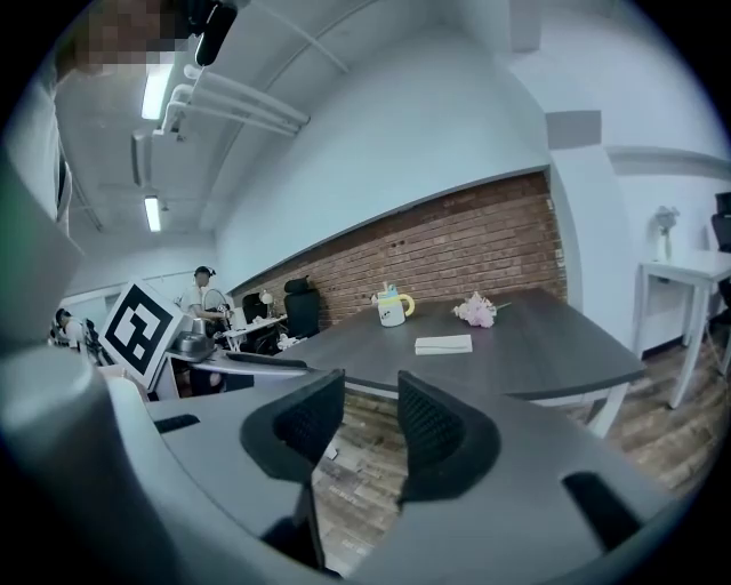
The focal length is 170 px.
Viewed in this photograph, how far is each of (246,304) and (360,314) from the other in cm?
179.8

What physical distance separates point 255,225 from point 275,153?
3.312 ft

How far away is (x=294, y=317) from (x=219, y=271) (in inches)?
133.70

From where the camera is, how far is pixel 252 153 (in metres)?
1.76

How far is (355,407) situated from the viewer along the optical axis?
3.990 ft

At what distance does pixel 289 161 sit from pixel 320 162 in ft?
1.76

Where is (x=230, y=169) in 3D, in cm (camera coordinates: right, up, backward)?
(-205.1, 180.6, -186.8)

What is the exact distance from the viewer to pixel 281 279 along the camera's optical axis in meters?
2.17

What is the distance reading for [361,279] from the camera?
4.882 feet

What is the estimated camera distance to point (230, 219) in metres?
2.66

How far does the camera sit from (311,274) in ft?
6.00

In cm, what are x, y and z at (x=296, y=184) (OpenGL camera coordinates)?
(-72.1, 107.8, -153.5)

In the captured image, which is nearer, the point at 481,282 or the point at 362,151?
the point at 481,282

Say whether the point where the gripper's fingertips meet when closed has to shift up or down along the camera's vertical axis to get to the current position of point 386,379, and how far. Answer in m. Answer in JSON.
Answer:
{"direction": "down", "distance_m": 0.171}

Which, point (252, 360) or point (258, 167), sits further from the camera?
point (258, 167)

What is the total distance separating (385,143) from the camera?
3.285 feet

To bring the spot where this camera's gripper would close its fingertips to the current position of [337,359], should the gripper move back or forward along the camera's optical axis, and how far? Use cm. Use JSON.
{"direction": "forward", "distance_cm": 47.9}

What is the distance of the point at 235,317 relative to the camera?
1.74 metres

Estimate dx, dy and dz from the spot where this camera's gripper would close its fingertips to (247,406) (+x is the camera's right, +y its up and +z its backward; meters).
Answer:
(-0.044, 0.003, 0.049)

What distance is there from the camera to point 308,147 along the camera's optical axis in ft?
4.46

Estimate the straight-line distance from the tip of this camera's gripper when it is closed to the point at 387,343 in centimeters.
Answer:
54.7

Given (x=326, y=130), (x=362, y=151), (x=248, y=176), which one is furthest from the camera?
(x=248, y=176)

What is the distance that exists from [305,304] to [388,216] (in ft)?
3.77

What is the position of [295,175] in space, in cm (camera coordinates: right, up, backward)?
(-74.2, 118.6, -152.1)

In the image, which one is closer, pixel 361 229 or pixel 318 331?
pixel 361 229

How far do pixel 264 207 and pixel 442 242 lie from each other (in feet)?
7.07

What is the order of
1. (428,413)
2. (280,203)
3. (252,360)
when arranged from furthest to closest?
(280,203) > (252,360) > (428,413)
